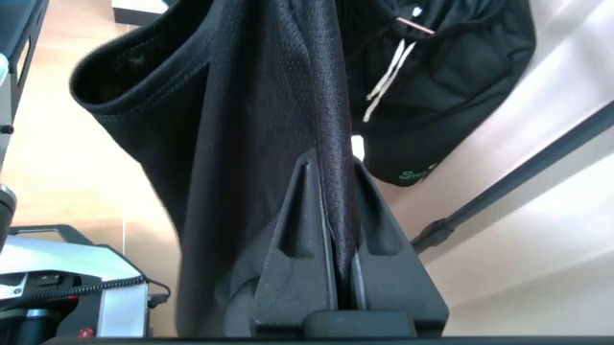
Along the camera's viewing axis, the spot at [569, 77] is 52.2 centimeters out.
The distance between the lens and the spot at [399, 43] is 52.7 centimeters.
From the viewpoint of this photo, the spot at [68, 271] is 73.6 centimeters away.
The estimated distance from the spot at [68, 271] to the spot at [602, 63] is 114.9 centimeters.
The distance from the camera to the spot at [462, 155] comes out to 71.9 centimeters.
